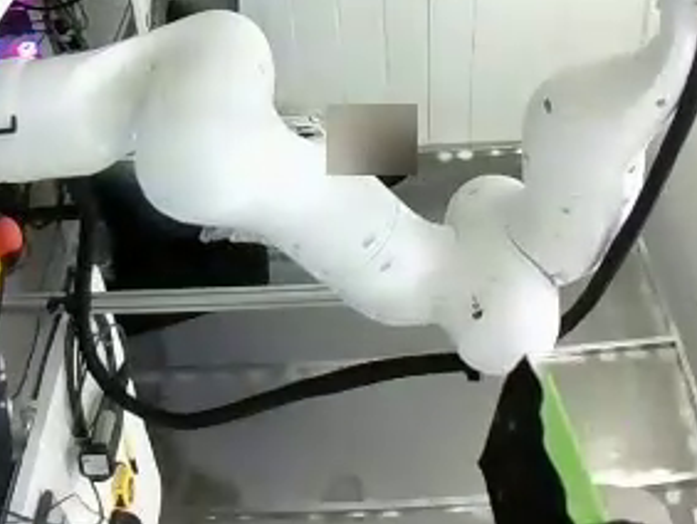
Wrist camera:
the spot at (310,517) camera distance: 2.67 meters.
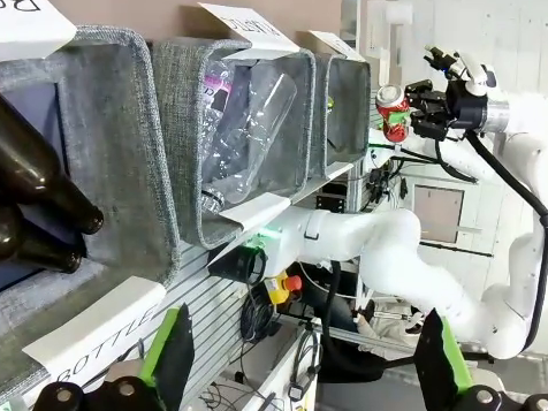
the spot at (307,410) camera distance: 1.20 meters.
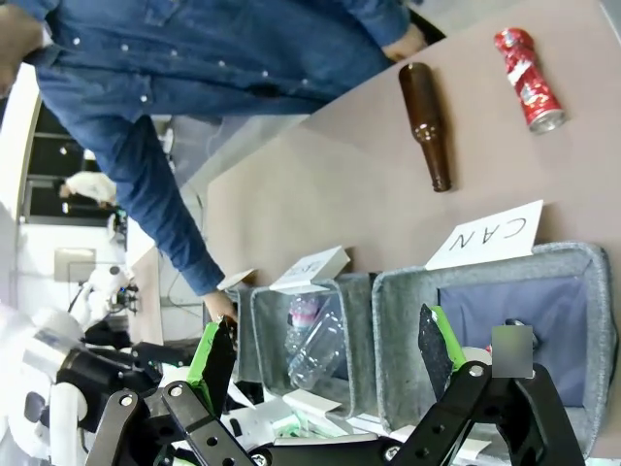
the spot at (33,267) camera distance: 3.34 meters.
